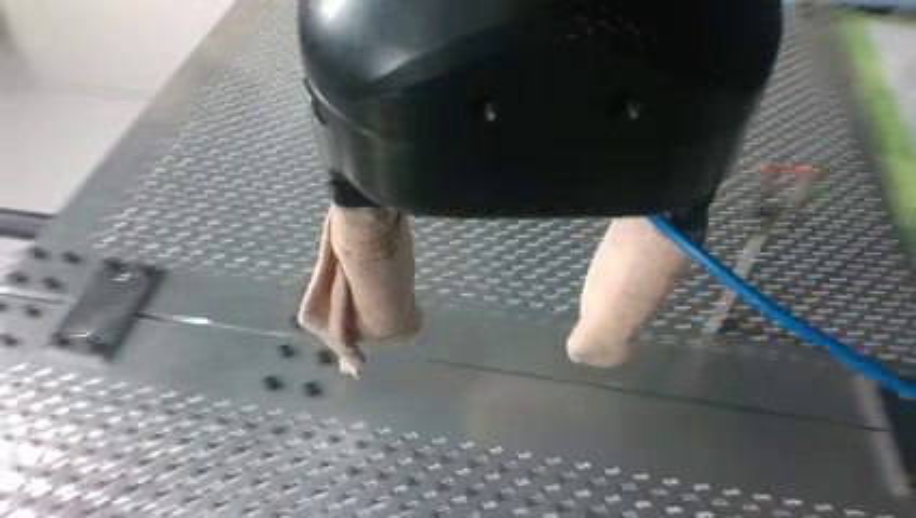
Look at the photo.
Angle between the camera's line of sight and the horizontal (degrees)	46
